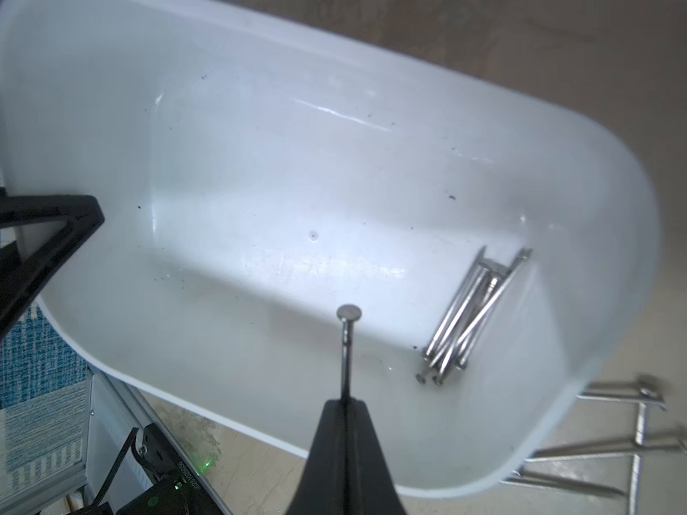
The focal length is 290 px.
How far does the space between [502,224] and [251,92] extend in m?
0.15

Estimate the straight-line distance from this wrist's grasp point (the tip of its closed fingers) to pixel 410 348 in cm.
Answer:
10.7

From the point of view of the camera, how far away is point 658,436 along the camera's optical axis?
137 millimetres

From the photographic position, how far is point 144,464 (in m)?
0.40

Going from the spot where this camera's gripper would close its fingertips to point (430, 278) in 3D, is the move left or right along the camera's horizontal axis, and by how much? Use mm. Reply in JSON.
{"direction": "right", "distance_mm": 52}

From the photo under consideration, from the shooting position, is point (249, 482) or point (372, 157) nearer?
point (372, 157)

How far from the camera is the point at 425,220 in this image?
0.17 metres

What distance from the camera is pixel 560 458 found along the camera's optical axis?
15.8 cm

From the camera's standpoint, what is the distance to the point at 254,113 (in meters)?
0.16

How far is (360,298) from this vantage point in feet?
0.61

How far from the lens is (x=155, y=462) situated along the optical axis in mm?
395

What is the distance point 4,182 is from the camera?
124 mm

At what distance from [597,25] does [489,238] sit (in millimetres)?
104

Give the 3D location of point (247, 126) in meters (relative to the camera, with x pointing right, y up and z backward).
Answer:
(-0.054, 0.069, -0.163)

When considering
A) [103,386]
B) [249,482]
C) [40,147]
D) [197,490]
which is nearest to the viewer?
[40,147]

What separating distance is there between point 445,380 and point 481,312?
0.160ft

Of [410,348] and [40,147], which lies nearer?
[40,147]

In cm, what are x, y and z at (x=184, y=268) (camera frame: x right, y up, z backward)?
(-10.8, -0.7, -19.7)

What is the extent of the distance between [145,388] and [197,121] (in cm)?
13.9

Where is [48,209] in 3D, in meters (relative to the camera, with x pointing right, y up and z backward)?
(-0.138, 0.021, -0.135)

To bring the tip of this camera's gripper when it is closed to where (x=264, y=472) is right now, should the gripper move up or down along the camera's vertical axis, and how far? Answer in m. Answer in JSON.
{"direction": "down", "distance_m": 0.154}

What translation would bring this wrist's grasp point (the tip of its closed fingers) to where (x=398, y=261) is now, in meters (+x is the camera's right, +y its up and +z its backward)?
(0.033, 0.048, -0.081)

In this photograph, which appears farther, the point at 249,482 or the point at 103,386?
the point at 103,386

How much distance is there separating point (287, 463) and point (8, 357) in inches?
19.01

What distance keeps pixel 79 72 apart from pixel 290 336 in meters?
0.16

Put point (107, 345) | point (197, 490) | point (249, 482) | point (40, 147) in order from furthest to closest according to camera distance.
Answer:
point (197, 490)
point (249, 482)
point (107, 345)
point (40, 147)

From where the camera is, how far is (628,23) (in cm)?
12.9
